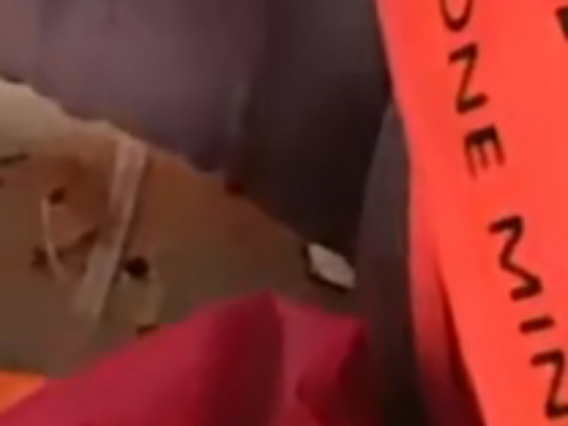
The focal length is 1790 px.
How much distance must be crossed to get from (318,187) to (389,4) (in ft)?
0.923

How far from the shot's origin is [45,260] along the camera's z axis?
0.857 m

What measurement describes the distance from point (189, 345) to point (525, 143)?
124 mm

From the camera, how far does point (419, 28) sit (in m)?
0.270

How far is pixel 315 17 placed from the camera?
50.5 cm

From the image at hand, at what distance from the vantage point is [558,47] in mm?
243

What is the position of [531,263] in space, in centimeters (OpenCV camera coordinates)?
(3.5, 0.7, 25.5)

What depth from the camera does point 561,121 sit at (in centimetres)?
24.6

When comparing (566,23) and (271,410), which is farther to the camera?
(271,410)

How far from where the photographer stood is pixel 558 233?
0.819 ft

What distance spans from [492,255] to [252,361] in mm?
105

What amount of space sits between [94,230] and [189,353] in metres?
0.513

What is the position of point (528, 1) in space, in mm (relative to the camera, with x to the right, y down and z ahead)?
(33, -29, 245)

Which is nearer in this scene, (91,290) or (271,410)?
(271,410)

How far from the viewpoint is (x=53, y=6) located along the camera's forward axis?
52.0 centimetres

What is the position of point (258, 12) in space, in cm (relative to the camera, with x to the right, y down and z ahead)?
(-0.7, -5.7, 50.6)

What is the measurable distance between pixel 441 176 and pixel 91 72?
271mm

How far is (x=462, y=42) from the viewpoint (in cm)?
25.9

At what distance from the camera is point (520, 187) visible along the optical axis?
25.4 cm

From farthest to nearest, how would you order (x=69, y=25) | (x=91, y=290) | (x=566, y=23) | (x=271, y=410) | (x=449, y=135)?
(x=91, y=290) → (x=69, y=25) → (x=271, y=410) → (x=449, y=135) → (x=566, y=23)

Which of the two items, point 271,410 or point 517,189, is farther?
point 271,410

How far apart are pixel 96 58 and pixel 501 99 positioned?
28.6 centimetres

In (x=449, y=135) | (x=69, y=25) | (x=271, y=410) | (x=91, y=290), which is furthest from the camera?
(x=91, y=290)
